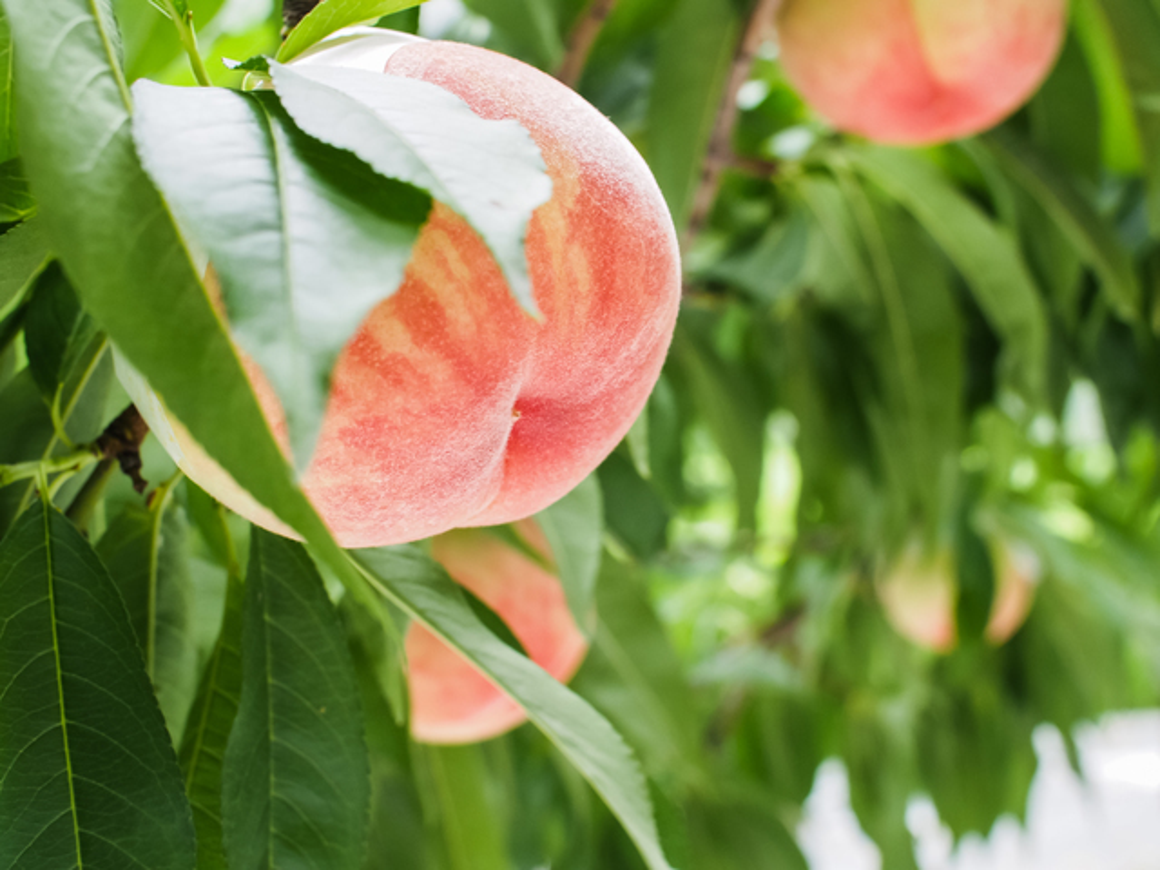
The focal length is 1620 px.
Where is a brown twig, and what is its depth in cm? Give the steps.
Location: (125, 444)
Opposite edges: (122, 412), (138, 492)
Apparent span = √((138 − 122)² + (492 − 412)²) = 82 px
Physical span ≈ 1.4 cm
Depth = focal length × physical span ÷ apparent span = 1620 × 1.4 ÷ 82 = 27.7 cm
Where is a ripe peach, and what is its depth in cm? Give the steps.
Location: (470, 341)
Opposite edges: (356, 542), (611, 124)
Apparent span = √((611 − 356)² + (542 − 124)²) = 490 px
Physical span ≈ 6.7 cm
Depth = focal length × physical span ÷ apparent span = 1620 × 6.7 ÷ 490 = 22.2 cm
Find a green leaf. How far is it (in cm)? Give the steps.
Location: (278, 231)
Opposite edges: (198, 89), (325, 408)
Apparent span = √((325 − 198)² + (408 − 89)²) = 343 px
Physical span ≈ 3.9 cm
Depth = focal length × physical span ÷ apparent span = 1620 × 3.9 ÷ 343 = 18.4 cm
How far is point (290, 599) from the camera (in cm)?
28.3
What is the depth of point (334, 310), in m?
0.18
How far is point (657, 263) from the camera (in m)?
0.23
